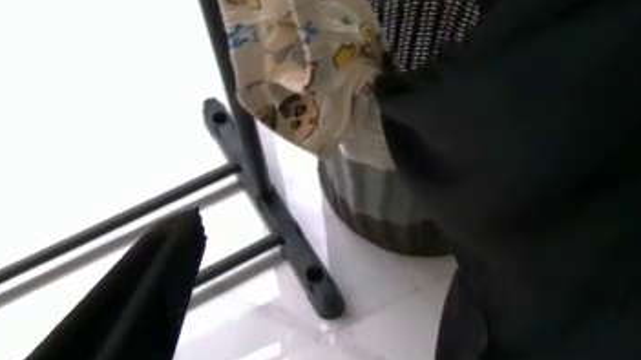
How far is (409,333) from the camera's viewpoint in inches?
29.95

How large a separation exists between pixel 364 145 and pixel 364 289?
0.346 m

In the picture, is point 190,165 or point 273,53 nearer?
point 273,53

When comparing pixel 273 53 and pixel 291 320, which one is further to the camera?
pixel 291 320

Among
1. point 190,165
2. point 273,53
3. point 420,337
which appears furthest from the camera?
point 190,165

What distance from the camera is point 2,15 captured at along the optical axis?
1086mm

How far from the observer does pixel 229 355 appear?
747mm

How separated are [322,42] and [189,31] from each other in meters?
0.720

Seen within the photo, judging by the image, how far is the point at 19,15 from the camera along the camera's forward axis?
108.6cm

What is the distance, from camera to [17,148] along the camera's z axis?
0.932 m

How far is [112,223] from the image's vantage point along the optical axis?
827 millimetres

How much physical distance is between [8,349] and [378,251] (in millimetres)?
486

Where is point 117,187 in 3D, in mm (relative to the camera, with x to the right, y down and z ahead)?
(-291, 13, 891)

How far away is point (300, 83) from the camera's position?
41.9cm

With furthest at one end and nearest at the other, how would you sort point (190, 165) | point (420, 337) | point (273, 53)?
point (190, 165)
point (420, 337)
point (273, 53)

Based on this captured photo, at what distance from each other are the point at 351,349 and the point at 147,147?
0.438 metres

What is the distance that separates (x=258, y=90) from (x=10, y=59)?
74.9 centimetres

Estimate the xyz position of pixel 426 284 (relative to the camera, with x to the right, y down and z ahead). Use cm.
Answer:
(14.5, 14.3, 79.9)

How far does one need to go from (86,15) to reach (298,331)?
680 millimetres

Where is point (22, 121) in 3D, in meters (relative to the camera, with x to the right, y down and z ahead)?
(-0.449, -0.085, 0.960)

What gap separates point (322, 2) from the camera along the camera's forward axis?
1.300 ft

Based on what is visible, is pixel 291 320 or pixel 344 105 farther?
pixel 291 320

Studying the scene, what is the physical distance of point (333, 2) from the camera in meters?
0.401
